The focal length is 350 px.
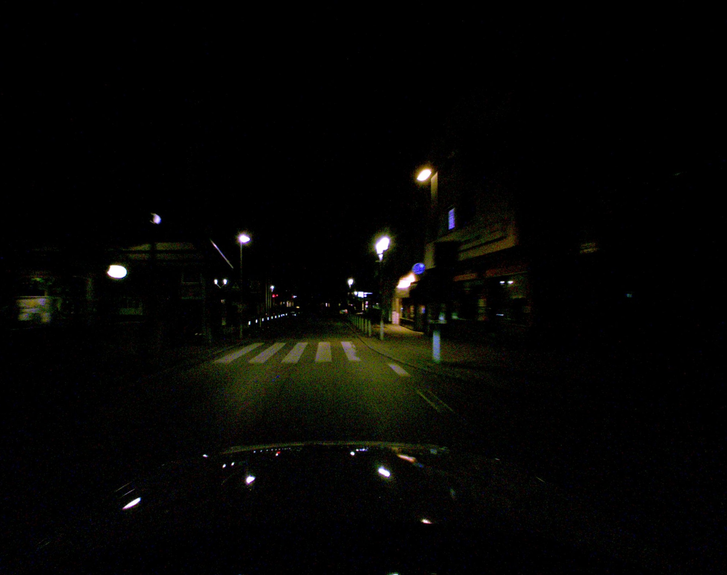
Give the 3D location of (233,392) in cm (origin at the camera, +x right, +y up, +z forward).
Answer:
(-241, -191, 626)

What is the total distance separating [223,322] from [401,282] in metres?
14.3

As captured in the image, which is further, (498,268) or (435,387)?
(498,268)

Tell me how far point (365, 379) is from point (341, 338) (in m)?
10.2

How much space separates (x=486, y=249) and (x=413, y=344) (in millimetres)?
4410

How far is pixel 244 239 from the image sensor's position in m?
17.5

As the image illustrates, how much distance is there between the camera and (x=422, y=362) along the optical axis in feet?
31.1

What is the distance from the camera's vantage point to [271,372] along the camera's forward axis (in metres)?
8.35

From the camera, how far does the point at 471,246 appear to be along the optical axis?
13630 mm

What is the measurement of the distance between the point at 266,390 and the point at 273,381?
72cm

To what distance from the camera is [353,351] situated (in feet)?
40.8

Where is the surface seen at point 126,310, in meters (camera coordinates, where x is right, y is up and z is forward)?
(-32.23, -3.00, 44.96)

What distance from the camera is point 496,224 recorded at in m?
12.0

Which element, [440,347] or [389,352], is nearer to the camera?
[389,352]

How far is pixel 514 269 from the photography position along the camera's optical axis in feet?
43.0

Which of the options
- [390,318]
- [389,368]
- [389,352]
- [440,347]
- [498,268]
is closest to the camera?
[389,368]

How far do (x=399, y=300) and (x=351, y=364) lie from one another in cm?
1987

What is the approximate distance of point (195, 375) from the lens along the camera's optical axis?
315 inches

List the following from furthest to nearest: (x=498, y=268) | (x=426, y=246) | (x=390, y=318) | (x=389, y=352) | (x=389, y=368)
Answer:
(x=390, y=318) → (x=426, y=246) → (x=498, y=268) → (x=389, y=352) → (x=389, y=368)

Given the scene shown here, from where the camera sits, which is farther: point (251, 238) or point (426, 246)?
point (426, 246)

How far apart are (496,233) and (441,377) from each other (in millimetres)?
6115

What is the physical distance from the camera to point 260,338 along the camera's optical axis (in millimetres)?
18029

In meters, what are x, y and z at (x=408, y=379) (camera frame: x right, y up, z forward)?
(0.94, -1.91, 7.49)
